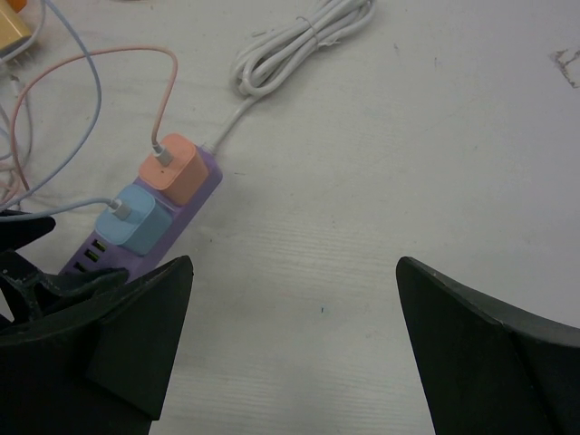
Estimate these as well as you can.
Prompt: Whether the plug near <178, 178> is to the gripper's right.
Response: no

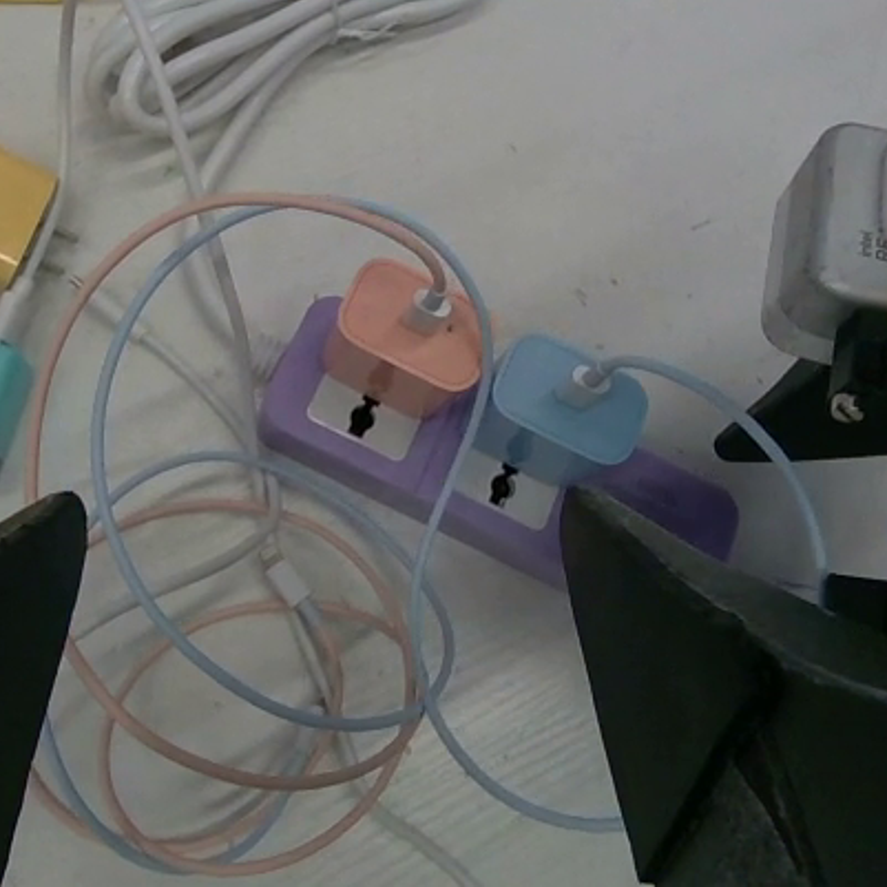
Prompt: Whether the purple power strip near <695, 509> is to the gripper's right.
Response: yes

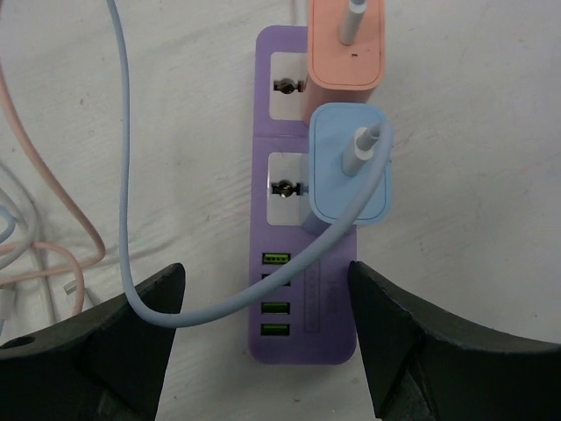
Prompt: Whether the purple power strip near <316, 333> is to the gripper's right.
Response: yes

